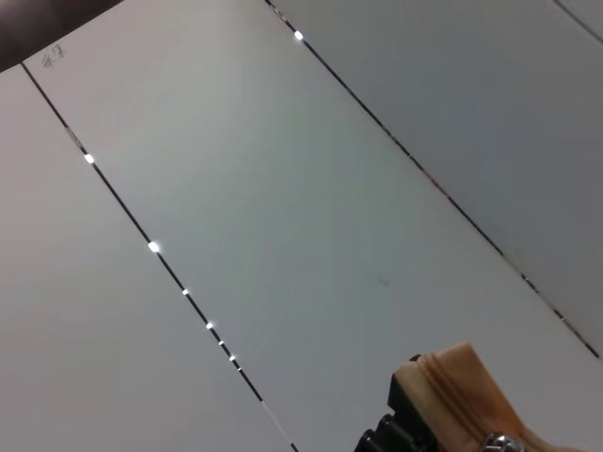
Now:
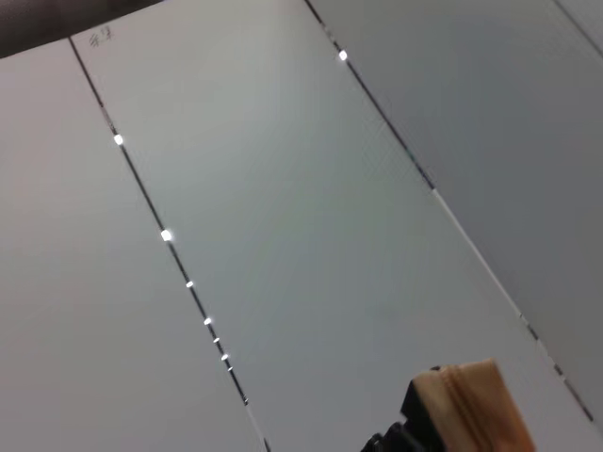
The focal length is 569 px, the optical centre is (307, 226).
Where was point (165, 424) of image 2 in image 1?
[183, 431]
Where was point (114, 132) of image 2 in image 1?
[83, 151]
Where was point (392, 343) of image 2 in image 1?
[393, 315]
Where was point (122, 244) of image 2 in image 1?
[111, 262]
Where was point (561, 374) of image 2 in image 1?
[561, 317]
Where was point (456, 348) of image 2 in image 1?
[456, 309]
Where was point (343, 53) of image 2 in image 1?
[298, 33]
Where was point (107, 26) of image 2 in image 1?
[58, 45]
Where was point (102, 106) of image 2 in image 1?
[67, 127]
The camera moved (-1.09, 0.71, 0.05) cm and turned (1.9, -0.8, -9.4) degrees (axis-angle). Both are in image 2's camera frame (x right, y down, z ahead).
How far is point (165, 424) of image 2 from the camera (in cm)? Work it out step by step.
In image 1: (183, 431)
Lens distortion: small
Corrected for the turn = (183, 431) rotated by (-1.9, 0.8, 9.4) degrees = (156, 429)
Parallax in x = 156 − 165 = -9 px, too small to triangulate
Estimated depth ≈ 77.9 cm
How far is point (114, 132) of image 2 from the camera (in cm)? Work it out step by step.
In image 1: (83, 151)
Lens distortion: small
Corrected for the turn = (83, 151) rotated by (-1.9, 0.8, 9.4) degrees = (107, 136)
Parallax in x = 107 − 114 = -7 px, too small to triangulate
Estimated depth ≈ 95.4 cm
